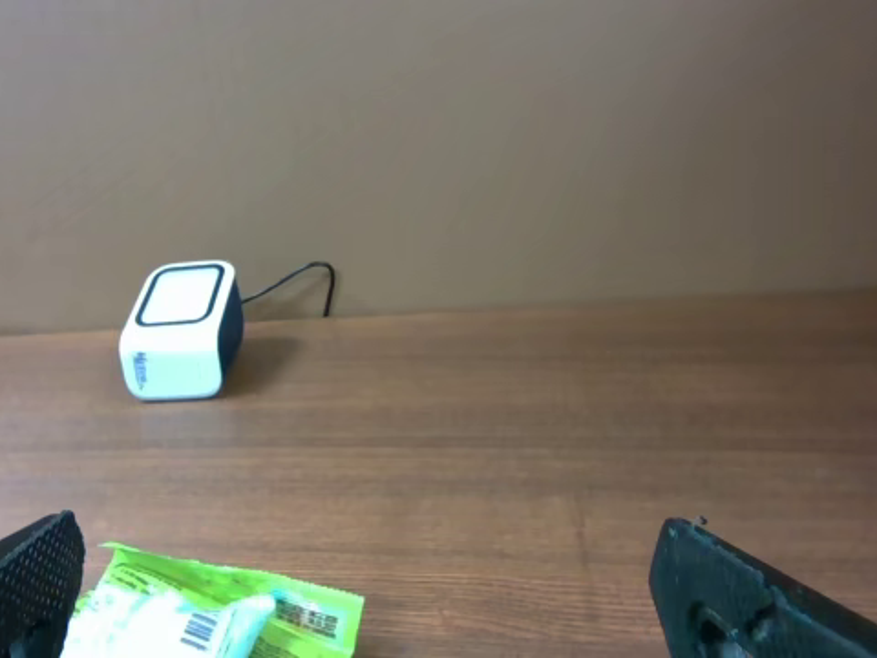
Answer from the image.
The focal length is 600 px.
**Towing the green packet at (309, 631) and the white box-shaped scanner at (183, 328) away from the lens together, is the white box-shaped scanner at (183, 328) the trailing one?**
no

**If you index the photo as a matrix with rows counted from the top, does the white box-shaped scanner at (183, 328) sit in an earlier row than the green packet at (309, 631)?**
yes

